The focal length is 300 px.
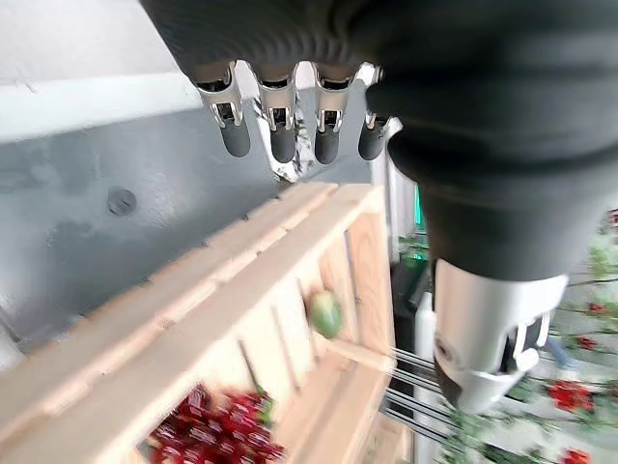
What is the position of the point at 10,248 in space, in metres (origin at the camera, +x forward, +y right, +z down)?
(0.219, -0.223, 0.000)

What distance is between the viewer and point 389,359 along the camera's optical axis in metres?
0.53

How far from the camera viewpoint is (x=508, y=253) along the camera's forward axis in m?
0.06

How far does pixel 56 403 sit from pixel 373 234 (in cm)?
34.9

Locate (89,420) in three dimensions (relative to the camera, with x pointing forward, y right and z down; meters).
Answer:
(0.160, -0.120, 0.091)

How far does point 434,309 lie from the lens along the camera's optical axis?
0.296 feet

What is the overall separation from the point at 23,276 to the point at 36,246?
24mm

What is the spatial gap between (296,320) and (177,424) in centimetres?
21.3

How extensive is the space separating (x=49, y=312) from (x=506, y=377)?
306 mm

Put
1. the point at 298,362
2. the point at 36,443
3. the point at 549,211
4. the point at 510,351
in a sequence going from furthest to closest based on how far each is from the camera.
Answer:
the point at 298,362
the point at 36,443
the point at 510,351
the point at 549,211

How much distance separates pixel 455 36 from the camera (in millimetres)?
47

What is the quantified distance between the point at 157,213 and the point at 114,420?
0.645 ft

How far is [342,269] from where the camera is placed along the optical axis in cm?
47.1

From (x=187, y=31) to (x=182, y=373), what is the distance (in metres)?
0.17

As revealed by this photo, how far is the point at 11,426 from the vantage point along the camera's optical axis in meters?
0.16

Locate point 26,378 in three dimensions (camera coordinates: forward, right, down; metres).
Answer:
(0.197, -0.189, 0.085)

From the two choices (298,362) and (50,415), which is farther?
(298,362)

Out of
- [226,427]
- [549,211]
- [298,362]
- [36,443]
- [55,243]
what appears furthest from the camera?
[298,362]

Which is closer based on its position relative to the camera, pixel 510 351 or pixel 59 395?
pixel 510 351

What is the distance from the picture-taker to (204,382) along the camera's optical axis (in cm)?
33.5

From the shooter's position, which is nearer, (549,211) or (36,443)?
(549,211)

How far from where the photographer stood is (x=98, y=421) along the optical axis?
159 mm

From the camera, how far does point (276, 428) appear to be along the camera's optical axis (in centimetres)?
45.7
